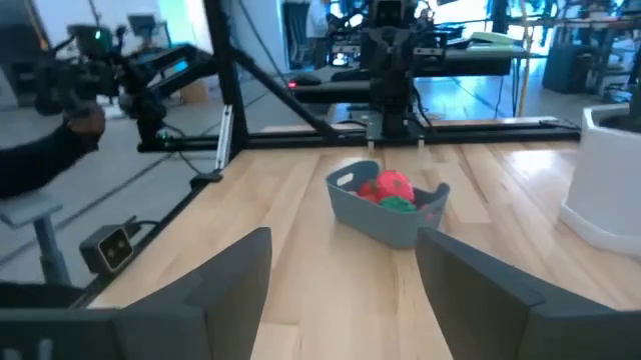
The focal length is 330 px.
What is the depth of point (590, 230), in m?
0.37
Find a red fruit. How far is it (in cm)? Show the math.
Location: (393, 181)
Endpoints: (376, 184), (411, 187)
Apparent size = √((411 - 376)² + (187 - 184)²) = 35 px
Actual size ≈ 4.6 cm
Distance = focal length · actual size / apparent size = 330 · 4.6 / 35 = 43.4 cm
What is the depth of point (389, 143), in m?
0.71
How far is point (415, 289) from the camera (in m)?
0.34
